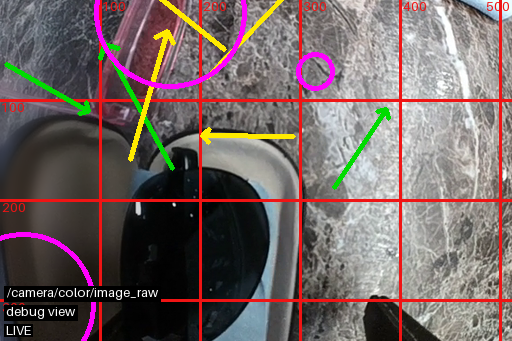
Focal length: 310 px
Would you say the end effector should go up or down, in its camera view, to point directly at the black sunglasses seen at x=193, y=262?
Up
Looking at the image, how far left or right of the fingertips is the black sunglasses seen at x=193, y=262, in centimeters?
Left: 2.1cm
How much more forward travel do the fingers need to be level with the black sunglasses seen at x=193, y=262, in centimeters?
0.7cm
